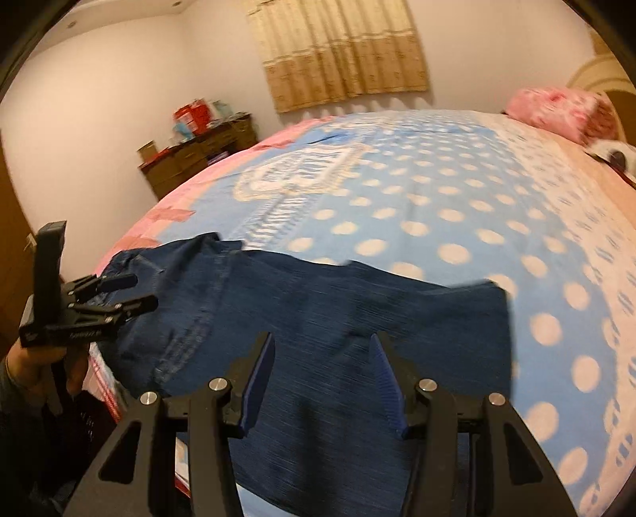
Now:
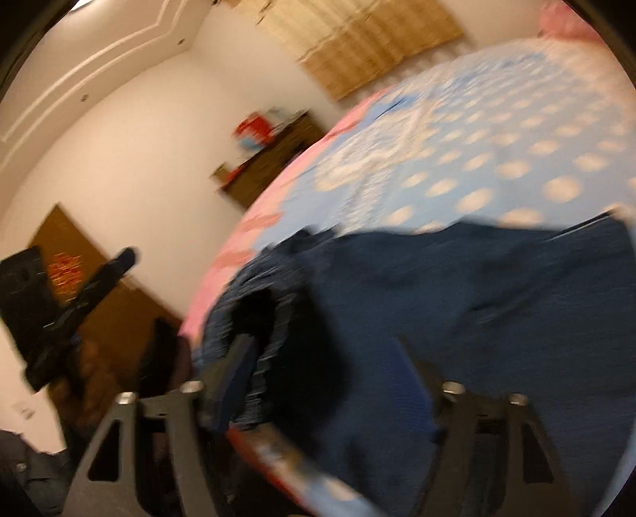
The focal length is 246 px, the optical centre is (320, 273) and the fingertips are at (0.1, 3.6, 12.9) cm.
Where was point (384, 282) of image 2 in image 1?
[277, 299]
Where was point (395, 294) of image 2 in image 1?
[284, 311]
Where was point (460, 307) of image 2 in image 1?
[340, 332]
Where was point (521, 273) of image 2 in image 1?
[398, 314]
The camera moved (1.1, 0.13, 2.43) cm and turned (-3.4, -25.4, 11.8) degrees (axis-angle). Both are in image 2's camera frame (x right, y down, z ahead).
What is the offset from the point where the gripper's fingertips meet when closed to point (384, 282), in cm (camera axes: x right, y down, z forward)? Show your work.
Match in image 1: (277, 299)
Lens distortion: small
Corrected for the turn = (277, 299) rotated by (3.4, 25.4, -11.8) degrees = (392, 282)
Parallax in x = 392 - 384 = 8 px, too small to triangulate
Depth by eye ≈ 19.1 cm
Right of the camera ≈ 5.2 cm
Down from the camera ≈ 0.7 cm
Offset = (right, down, depth) - fingertips = (5.2, 0.7, 19.1) - (0.1, 3.6, 12.9) = (5.1, -2.9, 6.2) cm
If I closed now, would that point be between the fingertips? no
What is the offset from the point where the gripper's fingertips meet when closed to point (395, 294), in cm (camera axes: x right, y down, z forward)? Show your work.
Match in image 1: (284, 311)
Lens distortion: small
Corrected for the turn = (284, 311) rotated by (3.4, 25.4, -11.8) degrees = (402, 292)
Parallax in x = 402 - 395 = 7 px, too small to triangulate
Depth by eye ≈ 17.8 cm
Right of the camera ≈ 5.6 cm
Down from the camera ≈ 1.5 cm
Offset = (right, down, depth) - fingertips = (5.6, 1.5, 17.8) - (0.1, 3.6, 12.9) = (5.5, -2.1, 4.9) cm
If I closed now, would that point be between the fingertips? no
